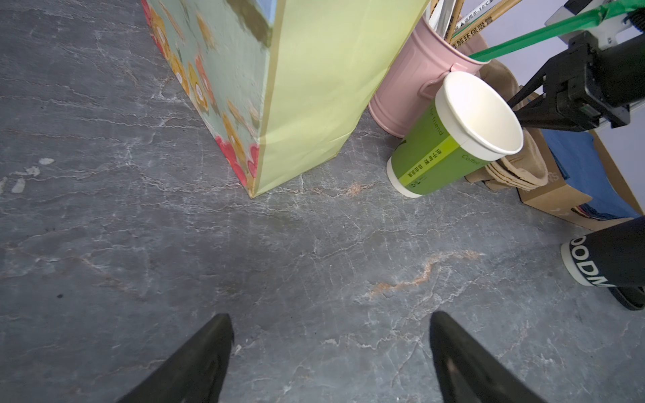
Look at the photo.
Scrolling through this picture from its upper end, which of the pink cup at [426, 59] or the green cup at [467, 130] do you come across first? The pink cup.
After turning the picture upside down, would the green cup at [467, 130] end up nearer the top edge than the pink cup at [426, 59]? Yes.
